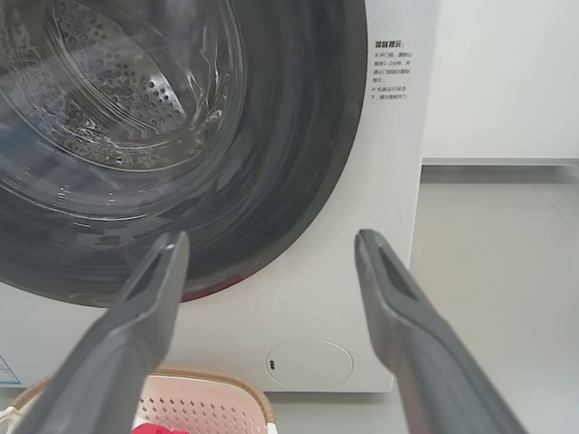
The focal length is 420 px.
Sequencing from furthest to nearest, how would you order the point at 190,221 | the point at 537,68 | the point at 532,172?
the point at 532,172 → the point at 537,68 → the point at 190,221

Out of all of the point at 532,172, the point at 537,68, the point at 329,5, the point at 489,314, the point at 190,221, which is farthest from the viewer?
the point at 532,172

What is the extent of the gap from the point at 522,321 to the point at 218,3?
675 millimetres

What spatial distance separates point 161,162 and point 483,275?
0.652 m

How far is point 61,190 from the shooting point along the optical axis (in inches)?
16.86

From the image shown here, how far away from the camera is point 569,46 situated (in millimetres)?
883

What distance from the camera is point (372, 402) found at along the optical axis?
59.4cm

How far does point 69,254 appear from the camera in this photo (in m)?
0.430

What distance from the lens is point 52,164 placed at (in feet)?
1.411

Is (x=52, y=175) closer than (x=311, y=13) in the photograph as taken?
No

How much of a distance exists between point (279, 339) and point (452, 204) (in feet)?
2.286

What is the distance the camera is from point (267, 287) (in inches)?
18.31

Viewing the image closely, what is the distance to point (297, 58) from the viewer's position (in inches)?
13.32

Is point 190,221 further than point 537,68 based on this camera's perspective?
No

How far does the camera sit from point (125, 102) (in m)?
0.423

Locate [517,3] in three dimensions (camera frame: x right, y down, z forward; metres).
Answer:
(0.448, -0.420, 0.843)

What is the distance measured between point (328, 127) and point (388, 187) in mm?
90

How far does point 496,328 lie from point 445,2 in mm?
628

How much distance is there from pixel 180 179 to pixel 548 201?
37.48 inches

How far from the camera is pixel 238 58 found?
0.361 metres

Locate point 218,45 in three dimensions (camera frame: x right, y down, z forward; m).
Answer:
(-0.060, -0.146, 0.369)

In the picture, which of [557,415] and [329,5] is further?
[557,415]

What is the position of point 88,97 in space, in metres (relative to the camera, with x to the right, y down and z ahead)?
(-0.199, -0.118, 0.421)
